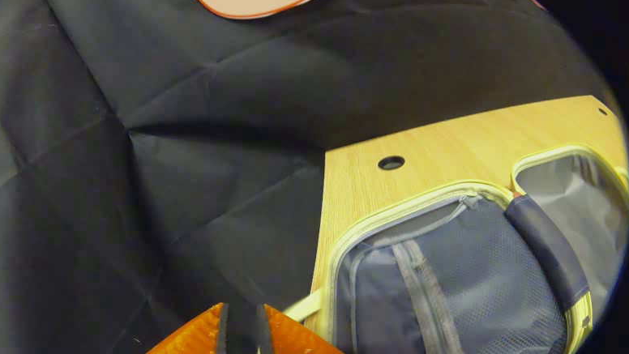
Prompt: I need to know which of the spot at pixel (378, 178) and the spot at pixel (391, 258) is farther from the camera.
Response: spot at pixel (378, 178)

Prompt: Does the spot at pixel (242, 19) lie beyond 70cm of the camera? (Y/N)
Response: N

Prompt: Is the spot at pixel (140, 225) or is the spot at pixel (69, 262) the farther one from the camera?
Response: spot at pixel (140, 225)

